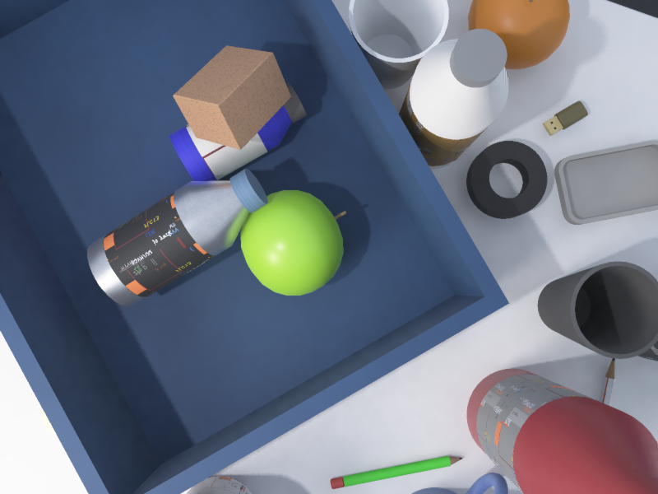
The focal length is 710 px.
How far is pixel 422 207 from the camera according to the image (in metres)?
0.504

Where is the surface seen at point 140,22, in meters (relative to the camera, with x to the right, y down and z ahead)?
(-0.159, -0.189, 0.596)

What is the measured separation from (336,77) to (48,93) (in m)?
0.245

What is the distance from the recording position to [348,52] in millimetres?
475

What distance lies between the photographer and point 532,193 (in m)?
0.570

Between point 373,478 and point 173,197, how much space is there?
274mm

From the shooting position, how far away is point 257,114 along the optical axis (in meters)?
0.506

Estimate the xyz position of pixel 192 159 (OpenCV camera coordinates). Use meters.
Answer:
(-0.105, -0.067, 0.541)

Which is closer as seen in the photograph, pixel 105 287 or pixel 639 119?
pixel 105 287

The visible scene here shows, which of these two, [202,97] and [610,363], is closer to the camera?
[202,97]

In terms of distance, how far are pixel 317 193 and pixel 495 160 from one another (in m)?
0.147

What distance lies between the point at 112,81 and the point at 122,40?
0.116 feet

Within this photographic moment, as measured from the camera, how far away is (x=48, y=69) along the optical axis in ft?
1.951

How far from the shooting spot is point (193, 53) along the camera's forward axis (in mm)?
595

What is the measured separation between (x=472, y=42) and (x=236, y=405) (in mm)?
342

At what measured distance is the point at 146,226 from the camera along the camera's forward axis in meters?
0.504

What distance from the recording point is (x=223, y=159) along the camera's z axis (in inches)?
21.51

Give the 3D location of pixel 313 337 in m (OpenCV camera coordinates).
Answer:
(-0.013, 0.074, 0.580)

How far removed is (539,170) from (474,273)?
152 mm

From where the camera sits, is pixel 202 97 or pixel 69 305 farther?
pixel 69 305

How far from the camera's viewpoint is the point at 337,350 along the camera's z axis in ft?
1.901
